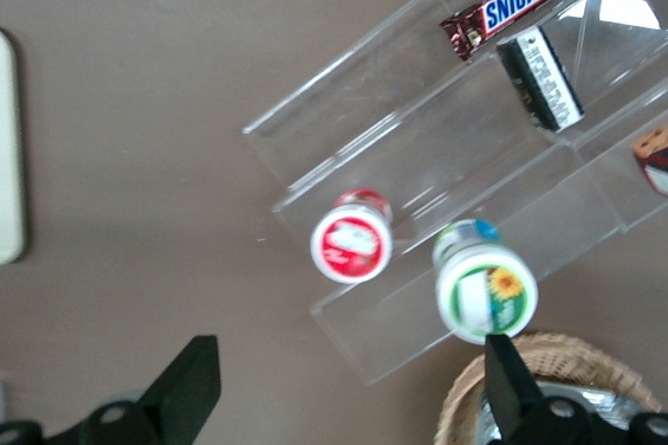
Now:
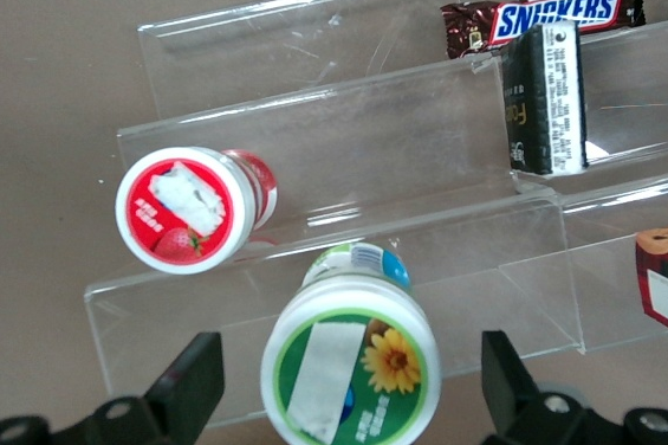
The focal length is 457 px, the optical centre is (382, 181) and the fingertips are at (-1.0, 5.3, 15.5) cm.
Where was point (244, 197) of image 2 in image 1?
[383, 224]
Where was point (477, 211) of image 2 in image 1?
[521, 173]
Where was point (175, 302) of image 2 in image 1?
[367, 296]
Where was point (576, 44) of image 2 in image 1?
[544, 39]
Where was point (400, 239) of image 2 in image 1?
[481, 209]
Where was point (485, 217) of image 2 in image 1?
[528, 173]
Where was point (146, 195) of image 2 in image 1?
[329, 247]
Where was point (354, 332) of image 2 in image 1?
[479, 277]
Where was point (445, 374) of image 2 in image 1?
[538, 278]
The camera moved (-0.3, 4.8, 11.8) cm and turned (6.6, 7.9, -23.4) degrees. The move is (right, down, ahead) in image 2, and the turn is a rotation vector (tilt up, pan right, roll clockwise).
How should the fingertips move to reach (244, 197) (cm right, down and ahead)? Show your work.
In image 1: (383, 224)
Lens distortion: small
Without the rotation = (383, 224) rotated by (-6.6, -7.9, 23.4) degrees = (292, 261)
Disparity in y = 261 − 197 = 64 px
Pixels from centre = 261 − 181 = 80 px
Depth = (focal length × move down − pixels from centre × move ahead) / disparity = (457 × 4.8 − 80 × 11.8) / 64 = (2193.6 − 944) / 64 = 1249.6 / 64 = 19.5 cm
Right of the camera = (x − centre x) × depth / focal length = (244 − 382) × 19.5 / 457 = -5.9 cm
Down from the camera = (y − centre y) × depth / focal length = (197 − 181) × 19.5 / 457 = 0.7 cm
Offset = (right, down, depth) − fingertips = (-5.9, 0.7, 19.5) − (-1.0, 5.3, 15.5) = (-4.9, -4.6, 4.0) cm
Would the fingertips close on that exact spot? no
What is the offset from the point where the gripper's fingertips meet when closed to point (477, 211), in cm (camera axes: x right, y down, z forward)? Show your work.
In image 1: (521, 173)
Lens distortion: small
Without the rotation = (521, 173) rotated by (-6.6, -7.9, 23.4) degrees = (439, 266)
Disparity in y = 266 − 211 = 55 px
Pixels from centre = 266 − 181 = 85 px
Depth = (focal length × move down − pixels from centre × move ahead) / disparity = (457 × 4.8 − 85 × 11.8) / 55 = (2193.6 − 1003) / 55 = 1190.6 / 55 = 21.6 cm
Right of the camera = (x − centre x) × depth / focal length = (477 − 382) × 21.6 / 457 = 4.5 cm
Down from the camera = (y − centre y) × depth / focal length = (211 − 181) × 21.6 / 457 = 1.4 cm
Offset = (right, down, depth) − fingertips = (4.5, 1.4, 21.6) − (-1.0, 5.3, 15.5) = (5.5, -3.9, 6.1) cm
Would the fingertips close on that exact spot? no
